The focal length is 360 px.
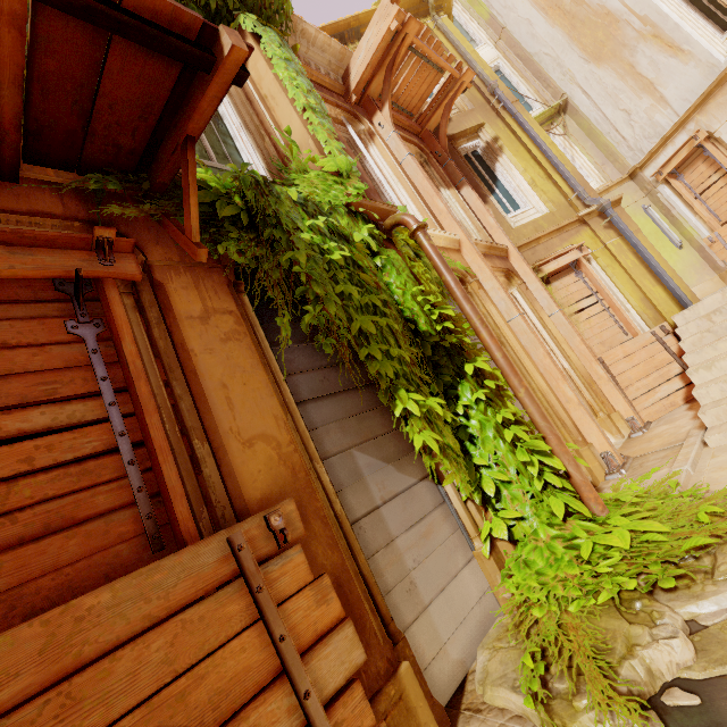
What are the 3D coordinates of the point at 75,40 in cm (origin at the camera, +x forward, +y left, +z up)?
(180, 142, 160)

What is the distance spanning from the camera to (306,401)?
10.7ft

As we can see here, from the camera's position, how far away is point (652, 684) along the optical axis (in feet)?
6.44

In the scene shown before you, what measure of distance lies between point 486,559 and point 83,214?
4.39 meters

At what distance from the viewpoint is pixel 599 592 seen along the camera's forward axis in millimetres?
2643

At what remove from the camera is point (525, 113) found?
9.77m

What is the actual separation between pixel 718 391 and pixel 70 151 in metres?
7.95

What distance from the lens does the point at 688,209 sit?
432 inches

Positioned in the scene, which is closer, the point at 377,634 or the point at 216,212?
the point at 377,634

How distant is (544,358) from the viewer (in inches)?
235

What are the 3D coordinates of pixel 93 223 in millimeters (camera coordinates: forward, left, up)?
(2668, 1980, 1030)

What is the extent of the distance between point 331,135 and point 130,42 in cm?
347

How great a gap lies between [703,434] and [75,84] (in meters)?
7.59

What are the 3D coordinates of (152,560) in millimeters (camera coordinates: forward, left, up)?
(2004, 1162, -1086)

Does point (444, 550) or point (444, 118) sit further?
point (444, 118)

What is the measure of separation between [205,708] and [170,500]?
0.96 meters

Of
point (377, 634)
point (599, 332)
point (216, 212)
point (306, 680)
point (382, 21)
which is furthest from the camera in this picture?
point (599, 332)

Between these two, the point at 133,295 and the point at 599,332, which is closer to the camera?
the point at 133,295

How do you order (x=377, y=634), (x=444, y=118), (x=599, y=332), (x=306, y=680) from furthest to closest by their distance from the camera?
1. (x=444, y=118)
2. (x=599, y=332)
3. (x=377, y=634)
4. (x=306, y=680)

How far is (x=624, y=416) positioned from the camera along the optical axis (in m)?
7.18

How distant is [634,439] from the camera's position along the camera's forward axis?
22.2ft

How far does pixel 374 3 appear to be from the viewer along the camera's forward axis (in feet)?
49.7

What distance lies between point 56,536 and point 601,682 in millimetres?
2899
